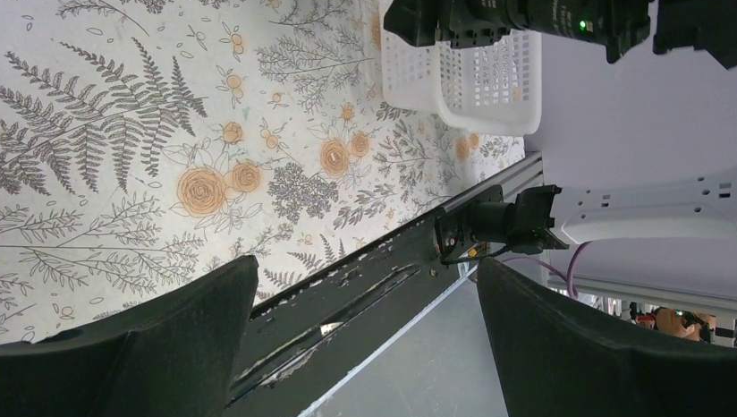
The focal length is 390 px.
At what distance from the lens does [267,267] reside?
0.361 m

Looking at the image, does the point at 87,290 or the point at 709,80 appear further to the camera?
the point at 709,80

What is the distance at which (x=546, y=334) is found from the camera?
8.9 centimetres

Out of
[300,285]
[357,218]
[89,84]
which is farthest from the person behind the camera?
[357,218]

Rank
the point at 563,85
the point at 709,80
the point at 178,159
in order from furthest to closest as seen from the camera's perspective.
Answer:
1. the point at 563,85
2. the point at 709,80
3. the point at 178,159

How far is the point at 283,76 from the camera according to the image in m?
0.367

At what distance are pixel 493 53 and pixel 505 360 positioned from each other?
1.479ft

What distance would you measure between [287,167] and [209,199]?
0.082 meters

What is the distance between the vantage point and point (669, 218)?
0.383m

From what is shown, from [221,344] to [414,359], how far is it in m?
0.454

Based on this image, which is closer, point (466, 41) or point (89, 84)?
point (89, 84)

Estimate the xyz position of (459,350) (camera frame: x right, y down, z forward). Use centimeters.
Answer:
(14.4, 22.5, 60.4)

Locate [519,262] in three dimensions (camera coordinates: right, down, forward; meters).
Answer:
(0.295, 0.106, 0.745)

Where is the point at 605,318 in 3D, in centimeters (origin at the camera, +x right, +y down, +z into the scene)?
(5.3, 2.5, 8.5)

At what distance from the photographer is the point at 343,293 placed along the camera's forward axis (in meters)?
0.428

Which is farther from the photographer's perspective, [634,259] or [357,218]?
[634,259]

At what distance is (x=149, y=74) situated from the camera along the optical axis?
28.5 cm

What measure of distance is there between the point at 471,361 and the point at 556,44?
1.996 feet

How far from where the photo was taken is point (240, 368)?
34.5 cm

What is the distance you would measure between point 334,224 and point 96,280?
217 millimetres

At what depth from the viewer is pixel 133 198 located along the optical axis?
280 mm

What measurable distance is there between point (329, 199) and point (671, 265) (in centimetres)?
69.9

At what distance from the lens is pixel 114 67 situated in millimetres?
270
